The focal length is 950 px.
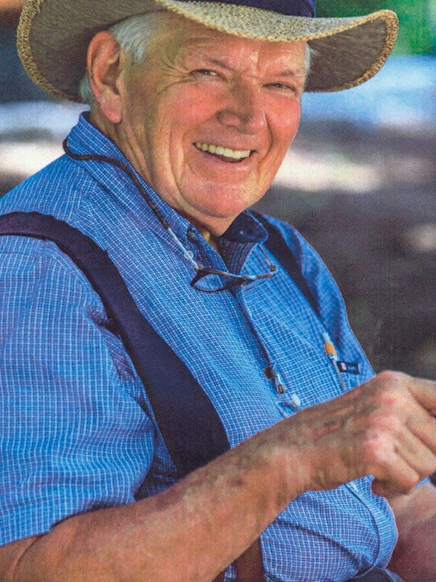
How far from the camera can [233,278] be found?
1771mm

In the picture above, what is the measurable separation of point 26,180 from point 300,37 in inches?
21.9

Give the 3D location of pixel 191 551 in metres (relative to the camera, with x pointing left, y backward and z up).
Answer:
(0.04, -1.33, -0.36)

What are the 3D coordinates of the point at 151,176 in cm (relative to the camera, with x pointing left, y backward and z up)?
(12, -179, 22)

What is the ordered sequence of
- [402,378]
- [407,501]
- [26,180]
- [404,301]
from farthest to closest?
1. [404,301]
2. [407,501]
3. [26,180]
4. [402,378]

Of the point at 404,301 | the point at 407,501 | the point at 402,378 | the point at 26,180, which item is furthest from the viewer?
the point at 404,301

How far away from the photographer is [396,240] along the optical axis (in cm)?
368

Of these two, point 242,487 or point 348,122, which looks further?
point 348,122

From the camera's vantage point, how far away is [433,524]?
203 centimetres

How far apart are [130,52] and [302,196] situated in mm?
2001

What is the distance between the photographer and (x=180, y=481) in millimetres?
1373

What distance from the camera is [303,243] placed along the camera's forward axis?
2.17 metres

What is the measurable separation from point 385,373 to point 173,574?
1.33ft

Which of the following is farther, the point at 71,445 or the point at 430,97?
the point at 430,97

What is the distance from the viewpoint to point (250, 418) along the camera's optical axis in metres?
1.56

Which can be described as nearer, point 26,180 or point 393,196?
point 26,180

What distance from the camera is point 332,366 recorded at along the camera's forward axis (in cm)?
187

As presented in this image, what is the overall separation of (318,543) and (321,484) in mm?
280

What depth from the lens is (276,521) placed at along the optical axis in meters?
1.56

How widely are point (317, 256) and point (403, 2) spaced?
170cm

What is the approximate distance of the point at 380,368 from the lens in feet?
11.1

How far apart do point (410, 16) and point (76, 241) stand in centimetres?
235

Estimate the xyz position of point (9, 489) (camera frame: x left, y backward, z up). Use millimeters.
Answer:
(287, -1314, -272)
